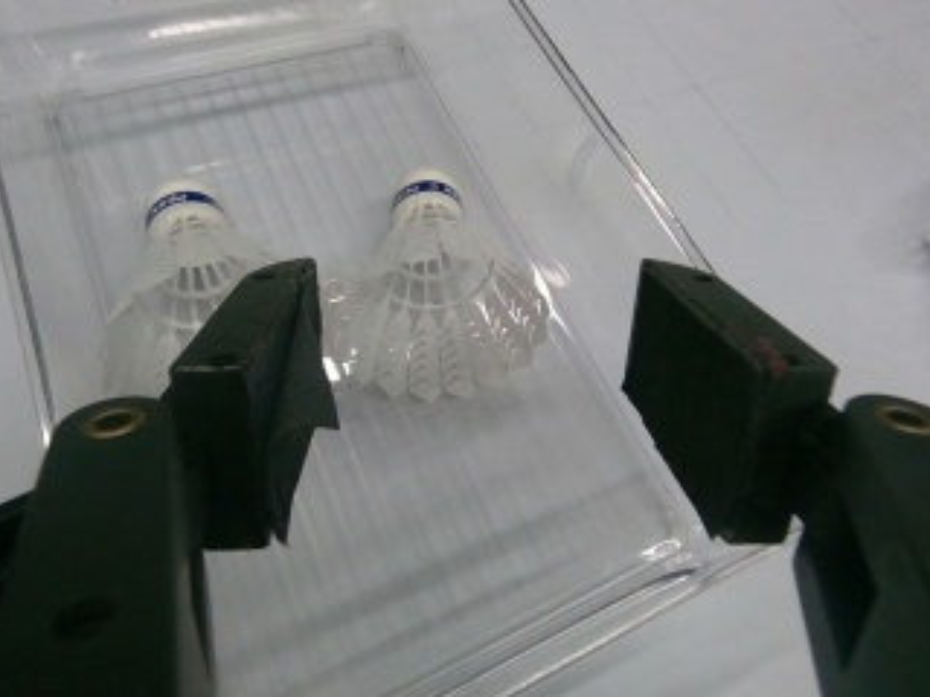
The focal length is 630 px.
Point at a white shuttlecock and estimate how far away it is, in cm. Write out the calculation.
Pixel: (437, 323)
Edge pixels: (338, 374), (497, 247)
Apparent size = sqrt((497 - 338)^2 + (374 - 247)^2) = 203 px
True size ≈ 6.8 cm
Distance from the camera = focal length * true size / apparent size = 630 * 6.8 / 203 = 21.1 cm
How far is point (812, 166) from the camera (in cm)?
29.2
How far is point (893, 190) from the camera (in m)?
0.293
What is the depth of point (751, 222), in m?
0.272
